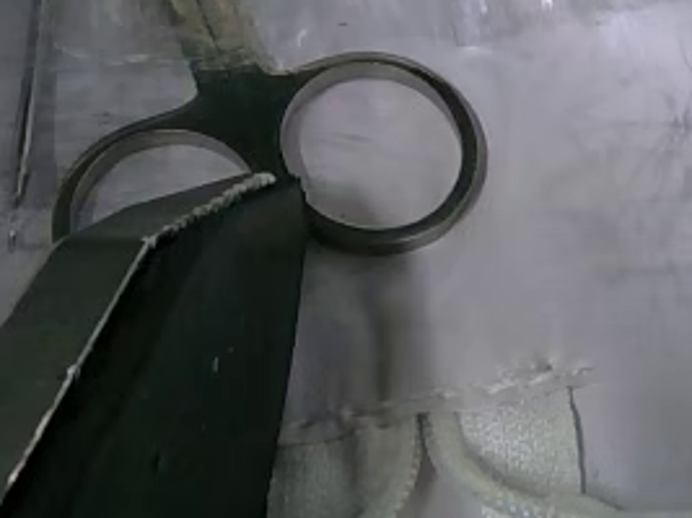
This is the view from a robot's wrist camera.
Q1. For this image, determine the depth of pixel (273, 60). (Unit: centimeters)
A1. Roughly 11.8 centimeters.

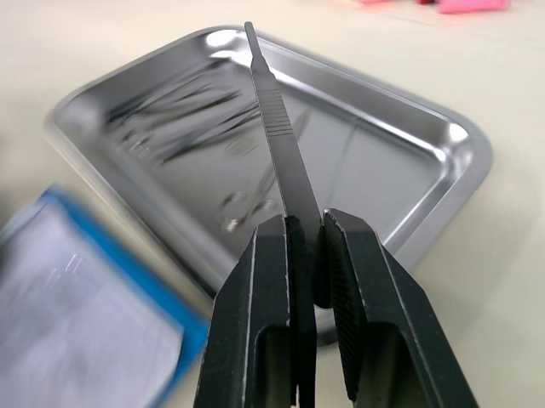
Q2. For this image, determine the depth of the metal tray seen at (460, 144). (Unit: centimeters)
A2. Roughly 23.3 centimeters.

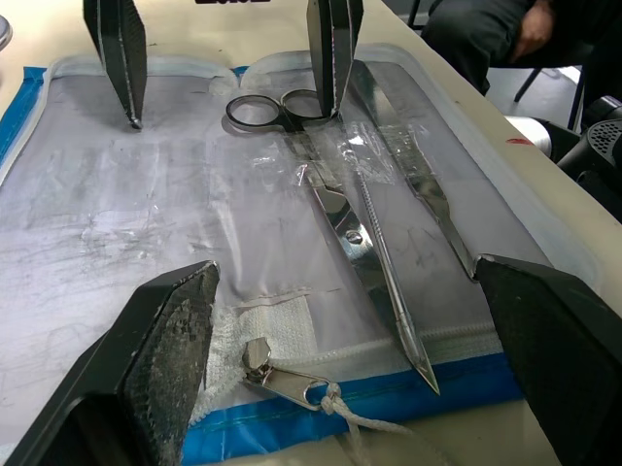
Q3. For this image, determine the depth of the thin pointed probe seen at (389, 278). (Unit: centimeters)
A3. Roughly 10.6 centimeters.

